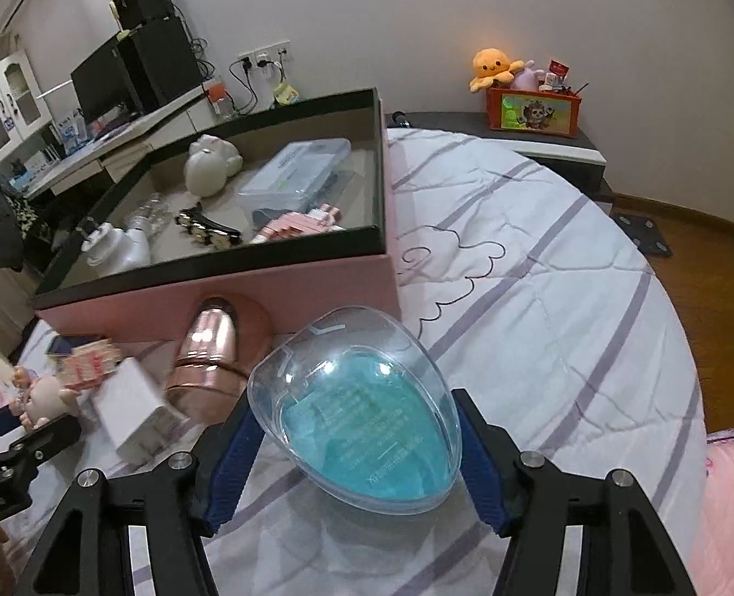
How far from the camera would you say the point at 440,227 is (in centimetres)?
20.8

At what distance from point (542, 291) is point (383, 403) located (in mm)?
119

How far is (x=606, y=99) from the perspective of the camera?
3.028 feet

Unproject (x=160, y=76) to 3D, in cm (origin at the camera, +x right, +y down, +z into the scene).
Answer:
(-77.3, -85.9, 90.1)

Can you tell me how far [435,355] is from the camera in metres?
0.151

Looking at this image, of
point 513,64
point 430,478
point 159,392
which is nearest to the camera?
point 430,478

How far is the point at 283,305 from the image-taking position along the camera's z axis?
0.519ft

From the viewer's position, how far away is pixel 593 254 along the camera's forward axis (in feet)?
0.575

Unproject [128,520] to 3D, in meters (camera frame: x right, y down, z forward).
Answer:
(-0.057, 0.053, 0.052)

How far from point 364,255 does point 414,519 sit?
0.105 m

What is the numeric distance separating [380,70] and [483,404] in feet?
4.381

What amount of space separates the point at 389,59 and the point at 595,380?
4.341 ft

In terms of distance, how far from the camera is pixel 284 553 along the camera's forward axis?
10.2 cm

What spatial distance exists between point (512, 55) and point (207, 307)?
4.431 ft

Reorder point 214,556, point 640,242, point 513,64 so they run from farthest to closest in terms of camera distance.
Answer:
point 640,242 → point 513,64 → point 214,556

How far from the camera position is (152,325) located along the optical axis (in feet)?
0.573

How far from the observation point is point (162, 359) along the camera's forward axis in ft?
0.581

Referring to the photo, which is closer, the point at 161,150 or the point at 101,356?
the point at 101,356

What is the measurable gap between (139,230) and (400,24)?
121.3 cm

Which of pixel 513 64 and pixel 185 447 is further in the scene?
pixel 513 64

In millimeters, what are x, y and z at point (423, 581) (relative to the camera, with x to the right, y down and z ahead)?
(21, 100, 88)

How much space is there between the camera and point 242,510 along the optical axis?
0.115 meters

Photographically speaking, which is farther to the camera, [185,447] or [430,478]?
[185,447]
